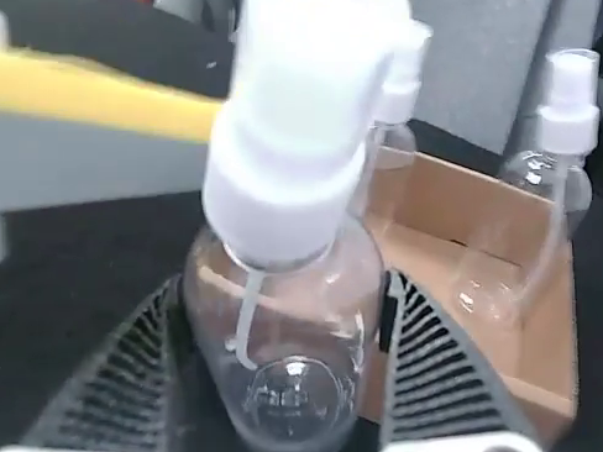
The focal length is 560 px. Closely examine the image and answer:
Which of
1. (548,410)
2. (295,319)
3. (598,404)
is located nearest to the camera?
(295,319)

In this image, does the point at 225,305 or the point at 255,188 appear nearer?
the point at 255,188

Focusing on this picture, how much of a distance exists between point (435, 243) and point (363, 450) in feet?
0.470

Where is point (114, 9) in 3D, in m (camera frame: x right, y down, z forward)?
(-0.178, -0.206, 0.525)

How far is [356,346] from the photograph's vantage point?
11.8cm

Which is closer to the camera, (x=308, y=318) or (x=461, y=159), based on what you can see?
(x=308, y=318)

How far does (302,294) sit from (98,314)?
19.0 cm

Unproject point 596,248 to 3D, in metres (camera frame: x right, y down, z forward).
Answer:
(0.189, 0.015, 0.360)

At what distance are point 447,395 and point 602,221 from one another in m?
0.343

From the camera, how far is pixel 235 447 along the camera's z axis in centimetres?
23.2

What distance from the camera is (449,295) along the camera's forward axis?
31.2 cm

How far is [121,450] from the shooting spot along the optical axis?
0.087 m

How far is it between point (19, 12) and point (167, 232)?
31.9 centimetres

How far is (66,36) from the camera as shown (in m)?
0.475

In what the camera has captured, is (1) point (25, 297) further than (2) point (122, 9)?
No

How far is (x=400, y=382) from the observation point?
0.318ft

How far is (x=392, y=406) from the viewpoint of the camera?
9.2 cm

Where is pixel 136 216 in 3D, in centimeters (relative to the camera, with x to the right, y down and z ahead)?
(-9.5, -0.5, 32.3)

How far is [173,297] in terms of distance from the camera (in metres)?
0.119

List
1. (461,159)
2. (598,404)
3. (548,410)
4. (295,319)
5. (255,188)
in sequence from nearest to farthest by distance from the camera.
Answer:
(255,188)
(295,319)
(548,410)
(598,404)
(461,159)

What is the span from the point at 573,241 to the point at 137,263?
27.0 cm

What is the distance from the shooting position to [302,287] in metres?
0.107
